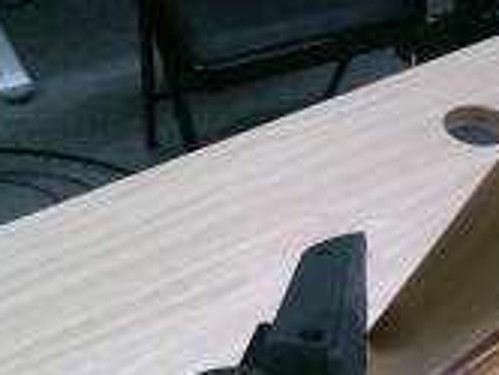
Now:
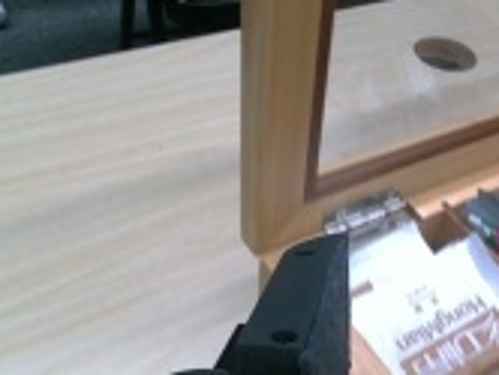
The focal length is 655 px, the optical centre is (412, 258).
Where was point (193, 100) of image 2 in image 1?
[216, 221]
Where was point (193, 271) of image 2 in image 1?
out of view
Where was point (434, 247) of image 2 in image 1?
out of view
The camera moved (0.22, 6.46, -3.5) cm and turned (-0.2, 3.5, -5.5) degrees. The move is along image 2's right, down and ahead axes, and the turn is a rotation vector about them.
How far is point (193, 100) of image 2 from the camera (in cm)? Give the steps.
Same point in image 1: (216, 221)
Lens distortion: small
Without the rotation = (216, 221) rotated by (0.2, -3.5, 5.5) degrees = (176, 197)
Parallax in y = 197 − 100 = 97 px
Pixels from centre = 197 − 258 = -61 px
Depth = (focal length × move down − pixels from centre × move ahead) ÷ parallax = (655 × 6.46 − (-61) × (-3.5)) ÷ 97 = (4231.3 − 213.5) ÷ 97 = 4017.8 ÷ 97 = 41.4 cm
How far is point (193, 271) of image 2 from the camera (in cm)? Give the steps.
Same point in image 1: out of view, so can't triangulate
Depth ≈ 31.6 cm
